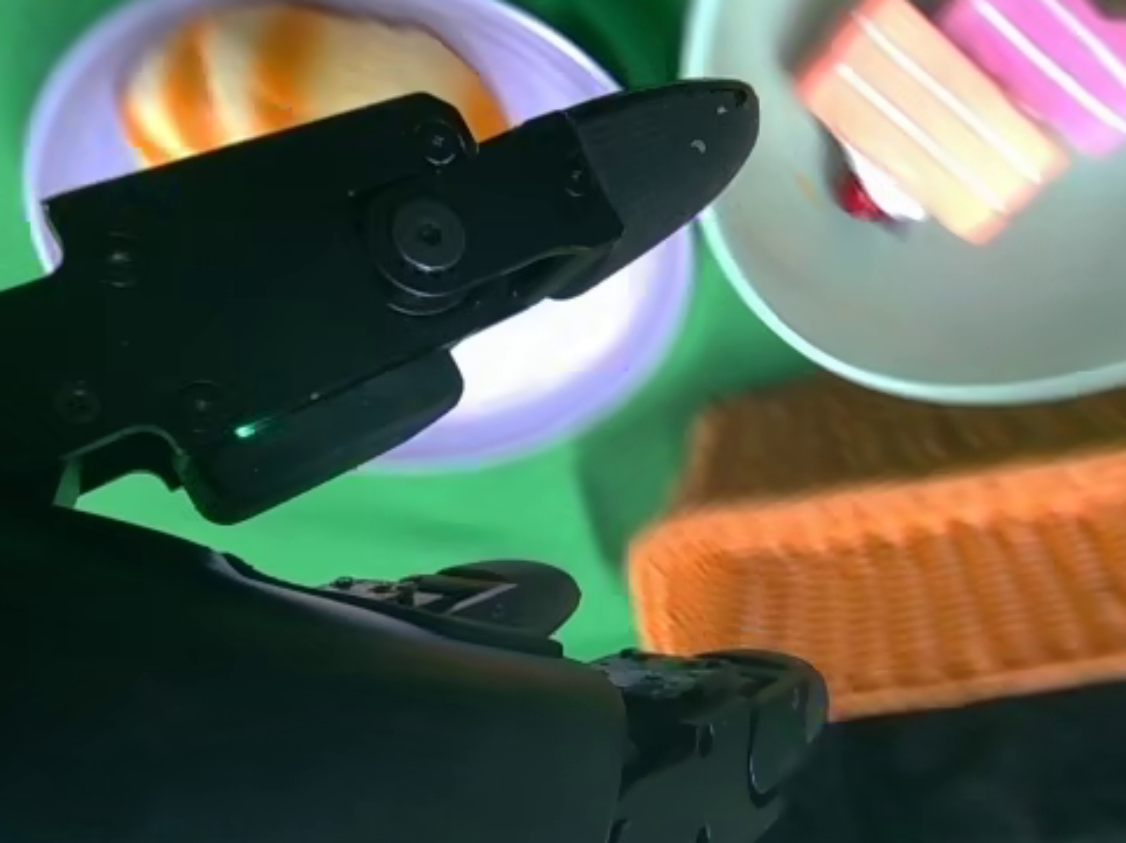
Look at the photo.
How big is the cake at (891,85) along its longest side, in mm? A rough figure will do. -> 68
